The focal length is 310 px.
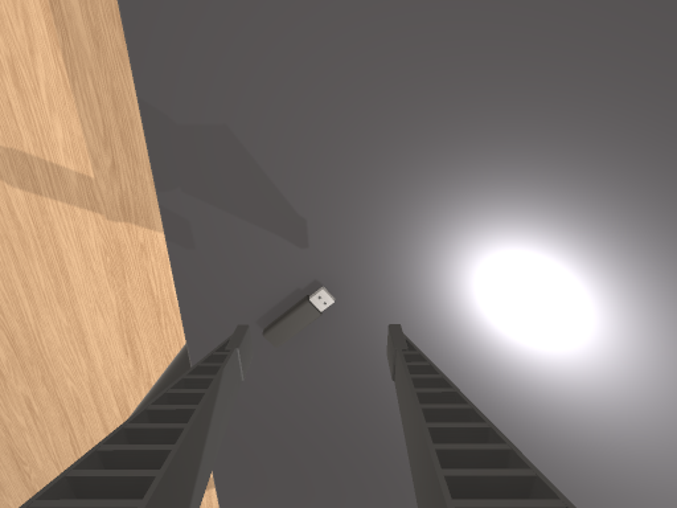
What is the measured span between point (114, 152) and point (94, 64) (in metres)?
0.262

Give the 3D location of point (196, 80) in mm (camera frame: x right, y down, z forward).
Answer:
(-75, -91, 161)

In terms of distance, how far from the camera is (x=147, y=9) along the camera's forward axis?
0.495 ft

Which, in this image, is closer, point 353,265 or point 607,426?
point 353,265

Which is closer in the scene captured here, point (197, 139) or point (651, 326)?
point (197, 139)

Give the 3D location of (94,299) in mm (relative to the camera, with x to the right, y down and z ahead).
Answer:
(-980, 183, 1229)

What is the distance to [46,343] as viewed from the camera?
1299 millimetres

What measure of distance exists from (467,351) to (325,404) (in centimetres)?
11.3

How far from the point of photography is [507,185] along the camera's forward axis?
18.0 cm

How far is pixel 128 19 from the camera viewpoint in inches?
5.98

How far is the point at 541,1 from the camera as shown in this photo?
0.492ft

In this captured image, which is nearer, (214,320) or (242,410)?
(214,320)

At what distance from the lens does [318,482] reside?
26.4 centimetres

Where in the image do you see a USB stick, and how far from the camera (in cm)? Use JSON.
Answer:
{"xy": [298, 318], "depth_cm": 19.8}

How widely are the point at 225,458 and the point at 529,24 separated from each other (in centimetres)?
35.6

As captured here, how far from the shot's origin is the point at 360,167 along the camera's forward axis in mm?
176

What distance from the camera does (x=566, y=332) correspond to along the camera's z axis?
0.214 m

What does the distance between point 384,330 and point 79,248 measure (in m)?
1.383
